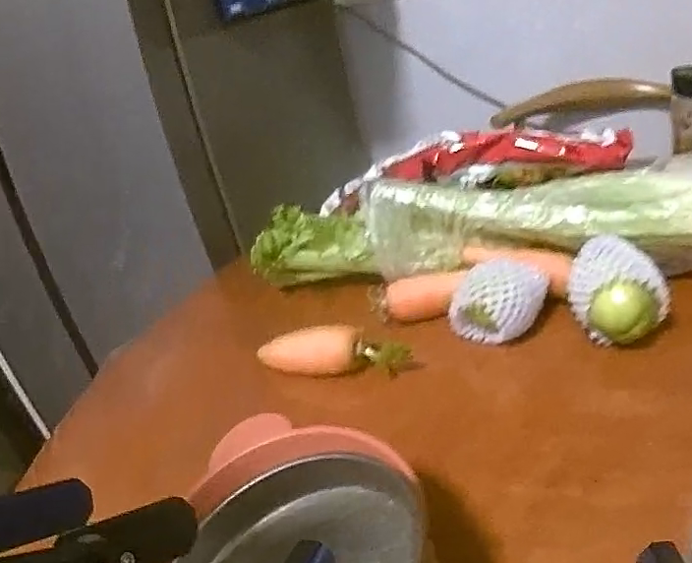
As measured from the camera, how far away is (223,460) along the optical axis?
0.289 m

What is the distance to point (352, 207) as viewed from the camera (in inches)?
23.38

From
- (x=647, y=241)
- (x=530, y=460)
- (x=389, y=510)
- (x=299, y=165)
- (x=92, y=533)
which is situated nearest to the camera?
(x=92, y=533)

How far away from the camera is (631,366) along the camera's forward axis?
33.5cm

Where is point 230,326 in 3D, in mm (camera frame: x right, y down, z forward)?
(-103, 37, 532)

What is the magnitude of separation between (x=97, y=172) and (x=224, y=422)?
29.47 inches

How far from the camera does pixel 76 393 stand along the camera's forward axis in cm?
141.5

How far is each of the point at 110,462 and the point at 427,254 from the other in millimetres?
283

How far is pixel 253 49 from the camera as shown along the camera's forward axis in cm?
110.4

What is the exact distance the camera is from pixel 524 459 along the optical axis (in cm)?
29.6

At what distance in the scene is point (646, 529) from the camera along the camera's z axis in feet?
0.761

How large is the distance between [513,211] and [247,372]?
0.228 metres

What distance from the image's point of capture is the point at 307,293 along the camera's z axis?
546 mm

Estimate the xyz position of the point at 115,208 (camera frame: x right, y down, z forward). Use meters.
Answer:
(-0.412, -0.140, 1.022)

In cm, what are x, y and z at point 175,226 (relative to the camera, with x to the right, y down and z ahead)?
(-28.6, -9.7, 98.5)

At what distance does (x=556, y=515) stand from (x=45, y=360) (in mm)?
1439

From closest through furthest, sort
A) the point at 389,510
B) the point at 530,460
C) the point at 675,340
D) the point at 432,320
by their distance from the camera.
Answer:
1. the point at 389,510
2. the point at 530,460
3. the point at 675,340
4. the point at 432,320

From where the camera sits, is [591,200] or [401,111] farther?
[401,111]

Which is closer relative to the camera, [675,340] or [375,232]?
[675,340]

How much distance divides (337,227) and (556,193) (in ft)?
0.593

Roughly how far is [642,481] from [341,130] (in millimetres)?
1261

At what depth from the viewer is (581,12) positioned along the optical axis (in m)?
1.183
